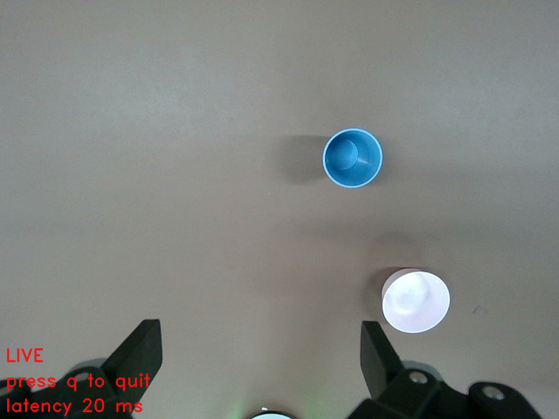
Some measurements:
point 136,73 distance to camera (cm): 55.2
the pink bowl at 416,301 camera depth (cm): 63.1
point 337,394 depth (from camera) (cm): 68.7
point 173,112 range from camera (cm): 56.5
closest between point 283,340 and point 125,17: point 125,17
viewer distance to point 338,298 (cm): 64.0
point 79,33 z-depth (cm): 53.8
